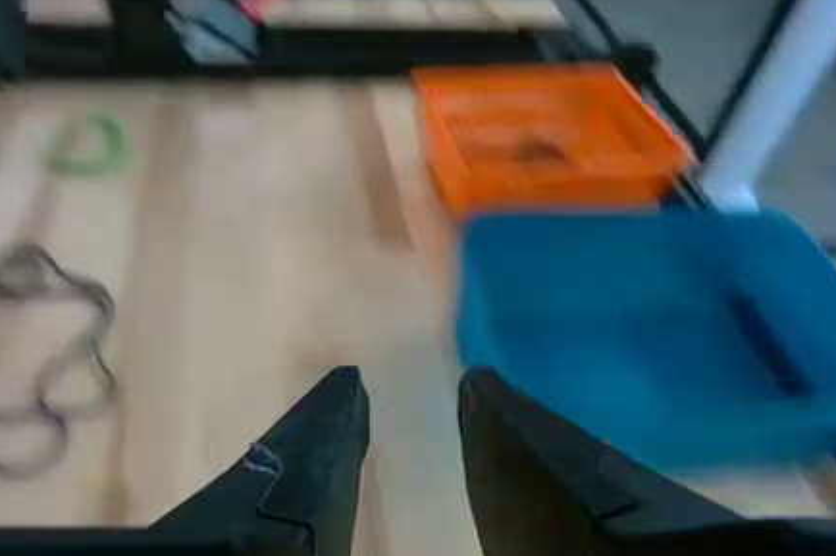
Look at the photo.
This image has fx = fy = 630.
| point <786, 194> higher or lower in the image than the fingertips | Higher. |
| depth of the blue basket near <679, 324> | 35.8 centimeters. |
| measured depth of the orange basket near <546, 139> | 46.7 centimeters. |
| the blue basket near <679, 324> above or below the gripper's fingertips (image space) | Above. |
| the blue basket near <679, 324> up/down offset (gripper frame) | 8.8 centimeters down. |
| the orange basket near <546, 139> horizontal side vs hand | Right. |
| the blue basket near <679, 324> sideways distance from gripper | 17.1 centimeters to the right. |
